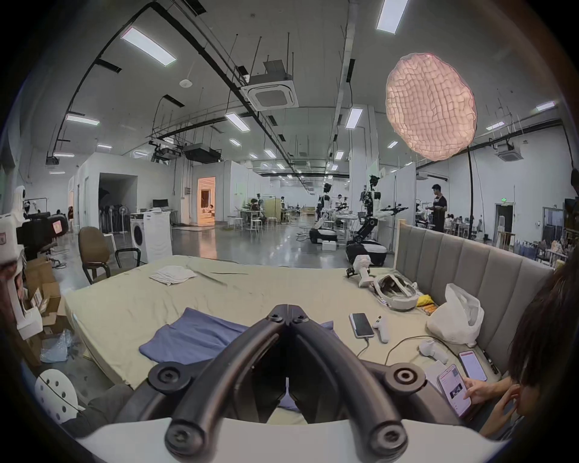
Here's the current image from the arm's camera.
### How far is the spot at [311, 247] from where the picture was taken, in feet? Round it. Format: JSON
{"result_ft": 13}

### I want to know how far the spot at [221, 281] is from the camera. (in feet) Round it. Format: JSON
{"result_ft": 3}

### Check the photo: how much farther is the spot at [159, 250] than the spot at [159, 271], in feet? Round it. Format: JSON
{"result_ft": 5}

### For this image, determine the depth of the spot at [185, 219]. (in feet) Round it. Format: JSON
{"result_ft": 23}

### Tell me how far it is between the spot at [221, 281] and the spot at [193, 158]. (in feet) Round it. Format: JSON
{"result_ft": 25}

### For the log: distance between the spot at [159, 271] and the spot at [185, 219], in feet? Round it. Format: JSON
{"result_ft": 24}

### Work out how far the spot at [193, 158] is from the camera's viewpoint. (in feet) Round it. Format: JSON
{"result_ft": 21}

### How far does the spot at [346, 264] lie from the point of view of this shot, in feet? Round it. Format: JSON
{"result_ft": 9}

